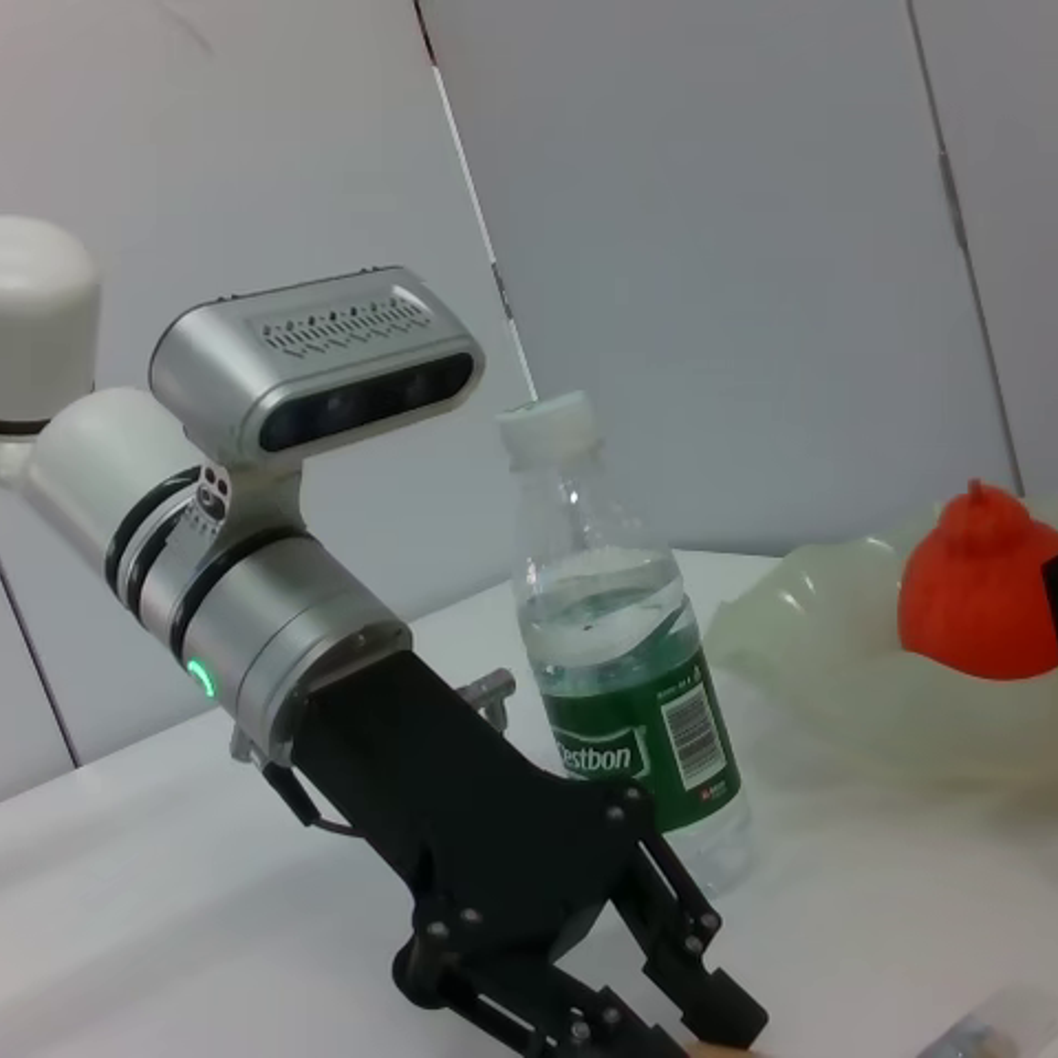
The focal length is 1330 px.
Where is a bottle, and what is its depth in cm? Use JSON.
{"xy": [609, 627], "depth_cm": 44.5}
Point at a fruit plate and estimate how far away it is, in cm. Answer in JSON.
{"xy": [810, 638], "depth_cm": 58.0}
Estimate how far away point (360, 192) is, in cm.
94.5
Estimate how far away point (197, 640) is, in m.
0.404
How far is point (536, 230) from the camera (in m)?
0.950
